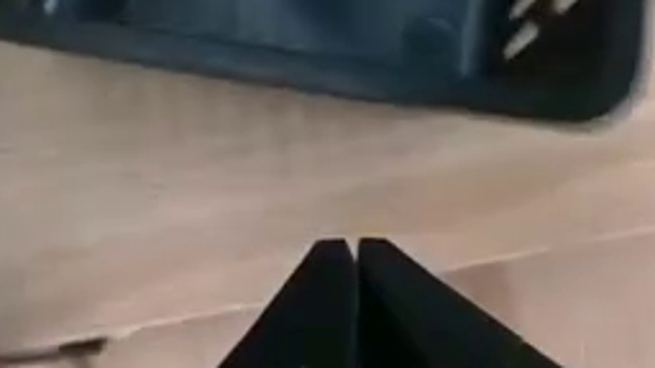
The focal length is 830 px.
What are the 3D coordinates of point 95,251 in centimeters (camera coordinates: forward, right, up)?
(19.6, -5.5, -1.6)

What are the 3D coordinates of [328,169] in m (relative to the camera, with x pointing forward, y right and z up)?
(0.192, 0.000, 0.003)

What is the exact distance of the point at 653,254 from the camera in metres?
0.19

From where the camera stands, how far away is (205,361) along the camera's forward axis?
0.20 meters

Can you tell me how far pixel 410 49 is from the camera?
19.4 centimetres

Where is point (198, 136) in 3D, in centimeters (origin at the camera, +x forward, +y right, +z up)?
(19.5, -3.1, 1.1)

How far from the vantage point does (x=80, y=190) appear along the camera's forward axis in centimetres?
19.7

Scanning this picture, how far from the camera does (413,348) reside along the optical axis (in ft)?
0.25

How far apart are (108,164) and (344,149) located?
5.7 centimetres

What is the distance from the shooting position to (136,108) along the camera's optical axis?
0.20 metres

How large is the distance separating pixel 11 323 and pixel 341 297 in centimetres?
13.8

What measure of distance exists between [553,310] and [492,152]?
0.125 ft

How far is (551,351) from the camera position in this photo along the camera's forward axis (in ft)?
0.62

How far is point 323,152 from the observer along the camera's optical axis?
0.19 metres

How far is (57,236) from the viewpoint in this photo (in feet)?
0.65

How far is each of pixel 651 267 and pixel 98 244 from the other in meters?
0.13

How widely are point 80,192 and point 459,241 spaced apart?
3.53 inches
